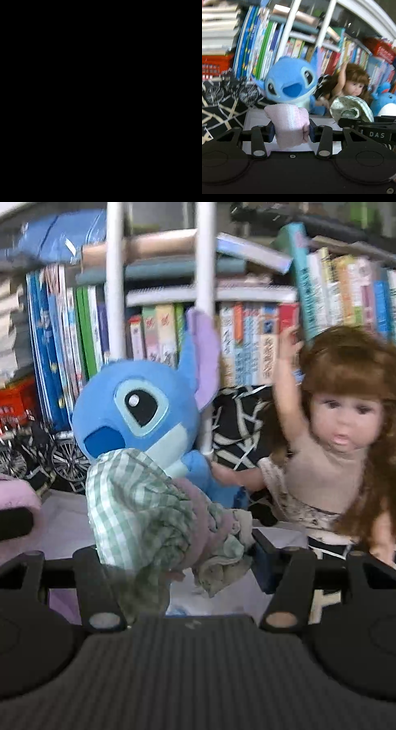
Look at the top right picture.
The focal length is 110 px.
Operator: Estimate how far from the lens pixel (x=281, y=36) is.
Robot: About 30 cm.
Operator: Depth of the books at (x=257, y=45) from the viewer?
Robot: About 30 cm.
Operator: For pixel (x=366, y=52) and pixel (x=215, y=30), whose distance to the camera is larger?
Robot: Pixel (x=366, y=52).
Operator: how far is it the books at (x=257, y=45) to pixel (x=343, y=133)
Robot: About 33 cm.
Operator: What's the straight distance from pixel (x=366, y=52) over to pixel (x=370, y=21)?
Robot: About 27 cm.
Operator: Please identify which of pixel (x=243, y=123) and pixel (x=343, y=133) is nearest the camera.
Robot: Pixel (x=343, y=133).
